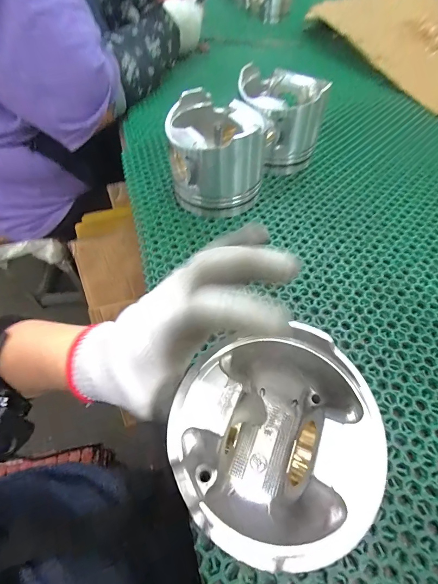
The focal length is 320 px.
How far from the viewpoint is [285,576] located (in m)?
0.20

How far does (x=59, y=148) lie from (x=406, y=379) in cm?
64.5

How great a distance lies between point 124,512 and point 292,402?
0.771 ft

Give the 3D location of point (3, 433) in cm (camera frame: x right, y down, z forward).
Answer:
(-14.3, 9.4, 21.0)

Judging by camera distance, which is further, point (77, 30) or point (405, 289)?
point (77, 30)

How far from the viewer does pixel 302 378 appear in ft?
0.70

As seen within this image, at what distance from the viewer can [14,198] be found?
0.66 metres

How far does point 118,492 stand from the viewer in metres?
0.35

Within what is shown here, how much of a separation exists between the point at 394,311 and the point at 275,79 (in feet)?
1.11

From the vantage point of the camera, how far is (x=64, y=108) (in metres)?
0.47

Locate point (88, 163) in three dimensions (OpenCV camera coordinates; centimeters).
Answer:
(-26.0, -25.4, 62.9)

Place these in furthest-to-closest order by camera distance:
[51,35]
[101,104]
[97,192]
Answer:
[97,192] → [101,104] → [51,35]

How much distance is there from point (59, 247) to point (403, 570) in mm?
884

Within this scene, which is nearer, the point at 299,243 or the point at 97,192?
the point at 299,243

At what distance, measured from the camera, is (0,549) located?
0.24m

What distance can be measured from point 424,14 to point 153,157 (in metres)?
0.66

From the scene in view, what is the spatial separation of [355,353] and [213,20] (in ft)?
3.80

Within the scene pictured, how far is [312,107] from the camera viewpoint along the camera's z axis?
14.76 inches

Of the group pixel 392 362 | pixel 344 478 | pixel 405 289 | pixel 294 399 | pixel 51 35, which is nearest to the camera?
pixel 344 478

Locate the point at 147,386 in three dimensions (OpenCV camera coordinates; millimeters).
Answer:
(-41, 54, 182)

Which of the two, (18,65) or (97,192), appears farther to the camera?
(97,192)

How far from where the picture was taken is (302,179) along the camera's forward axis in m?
0.43

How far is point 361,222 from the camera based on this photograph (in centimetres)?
38.1
